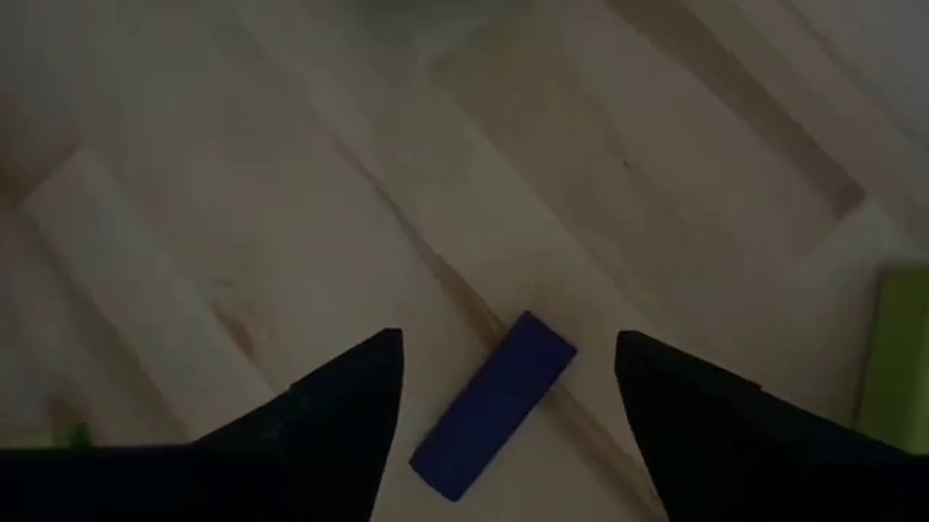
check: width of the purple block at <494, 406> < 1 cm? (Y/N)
N
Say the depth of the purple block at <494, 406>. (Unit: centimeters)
It's 18.6 cm away.
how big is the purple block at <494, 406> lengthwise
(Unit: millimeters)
About 80 mm.
